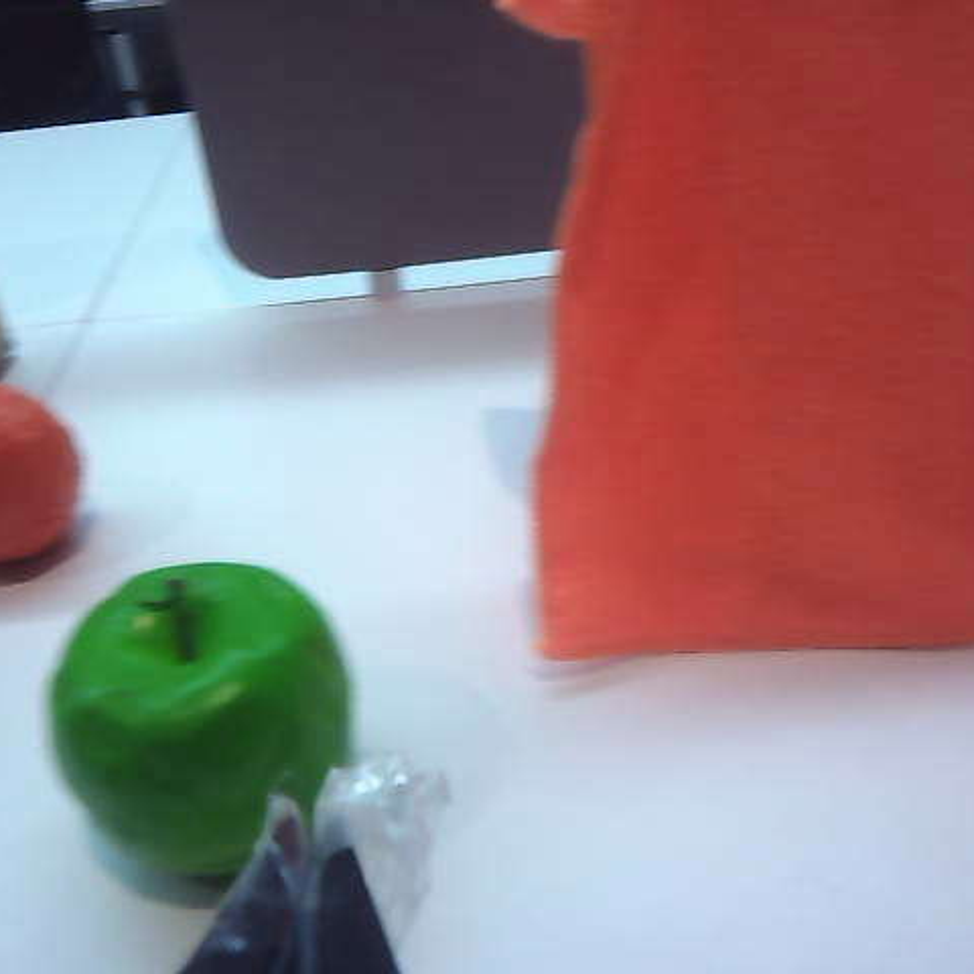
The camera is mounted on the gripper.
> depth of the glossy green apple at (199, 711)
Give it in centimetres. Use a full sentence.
The distance from the camera to the glossy green apple at (199, 711) is 21.6 centimetres.
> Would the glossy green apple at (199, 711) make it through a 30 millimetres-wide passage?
No.
